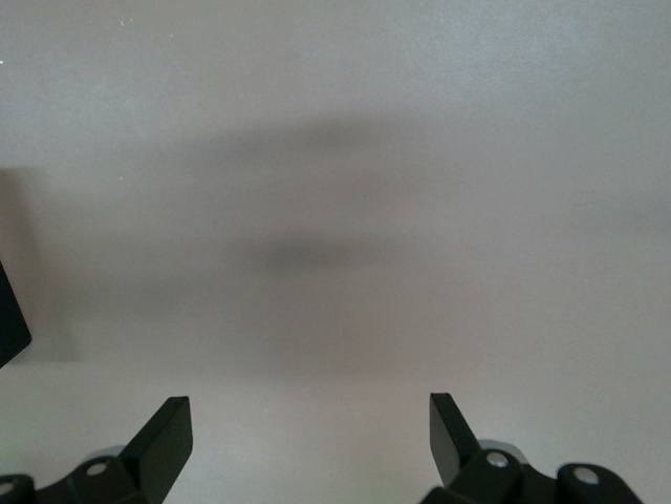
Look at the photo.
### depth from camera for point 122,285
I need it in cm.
Around 47.5 centimetres.

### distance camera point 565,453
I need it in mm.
Around 464 millimetres.

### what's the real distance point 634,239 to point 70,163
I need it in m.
Around 0.559 metres.

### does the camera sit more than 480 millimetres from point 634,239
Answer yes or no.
No.

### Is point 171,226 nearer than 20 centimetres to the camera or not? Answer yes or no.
No.

